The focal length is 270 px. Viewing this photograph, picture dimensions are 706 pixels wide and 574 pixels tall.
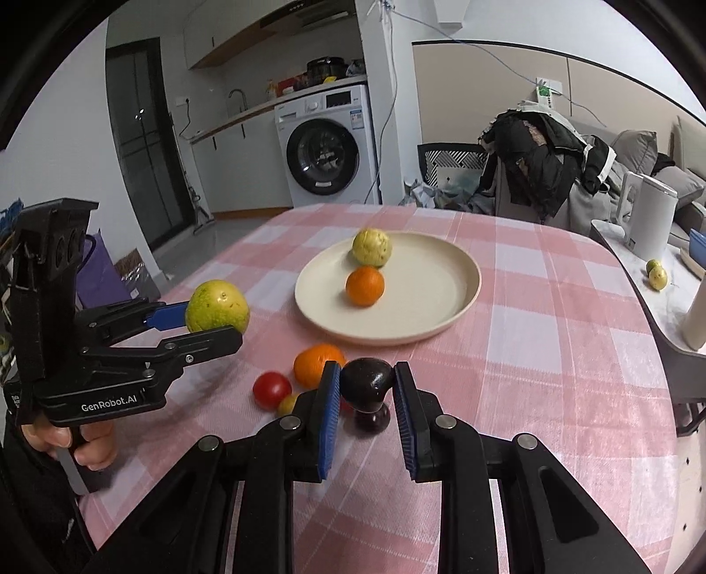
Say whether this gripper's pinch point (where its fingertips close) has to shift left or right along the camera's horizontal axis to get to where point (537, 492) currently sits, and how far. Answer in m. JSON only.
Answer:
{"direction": "right", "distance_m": 0.043}

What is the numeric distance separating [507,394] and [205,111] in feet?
9.556

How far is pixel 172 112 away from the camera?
1426 mm

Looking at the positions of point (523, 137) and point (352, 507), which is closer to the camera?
point (352, 507)

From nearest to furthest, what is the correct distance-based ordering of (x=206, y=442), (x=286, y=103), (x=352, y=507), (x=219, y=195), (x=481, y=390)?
(x=206, y=442) → (x=352, y=507) → (x=481, y=390) → (x=286, y=103) → (x=219, y=195)

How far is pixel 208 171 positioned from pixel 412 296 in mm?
2489

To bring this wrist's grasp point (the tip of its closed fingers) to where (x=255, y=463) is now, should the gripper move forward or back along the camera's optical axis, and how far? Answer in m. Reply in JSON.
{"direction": "back", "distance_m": 0.069}

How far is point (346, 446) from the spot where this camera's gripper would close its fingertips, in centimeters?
7.4

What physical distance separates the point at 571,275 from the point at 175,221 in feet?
8.832

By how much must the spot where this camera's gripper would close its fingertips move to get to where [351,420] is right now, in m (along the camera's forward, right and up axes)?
(0.056, -0.012, -0.047)

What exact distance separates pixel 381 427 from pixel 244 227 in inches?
85.75

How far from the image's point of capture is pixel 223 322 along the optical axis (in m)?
0.157

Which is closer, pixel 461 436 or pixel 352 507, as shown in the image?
pixel 461 436

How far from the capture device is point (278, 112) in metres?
1.268

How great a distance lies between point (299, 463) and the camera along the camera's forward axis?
0.225 feet

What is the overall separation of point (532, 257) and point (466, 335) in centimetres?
19.1

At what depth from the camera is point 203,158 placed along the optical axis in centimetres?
182.3

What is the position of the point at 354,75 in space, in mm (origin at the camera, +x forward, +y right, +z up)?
(1068, -67, 1250)

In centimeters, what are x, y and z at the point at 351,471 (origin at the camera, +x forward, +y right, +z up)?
(15.4, -1.0, -10.9)

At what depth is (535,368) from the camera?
0.194 metres

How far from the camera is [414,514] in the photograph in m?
0.126

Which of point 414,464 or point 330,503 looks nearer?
point 414,464

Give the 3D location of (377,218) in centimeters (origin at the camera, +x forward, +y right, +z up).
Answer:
(48.1, 2.0, 16.2)

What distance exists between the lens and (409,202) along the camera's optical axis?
139.2 cm

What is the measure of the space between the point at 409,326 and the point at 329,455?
0.592 feet

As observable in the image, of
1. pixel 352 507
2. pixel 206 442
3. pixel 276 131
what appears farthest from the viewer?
pixel 276 131

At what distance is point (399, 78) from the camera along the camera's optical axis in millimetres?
1071
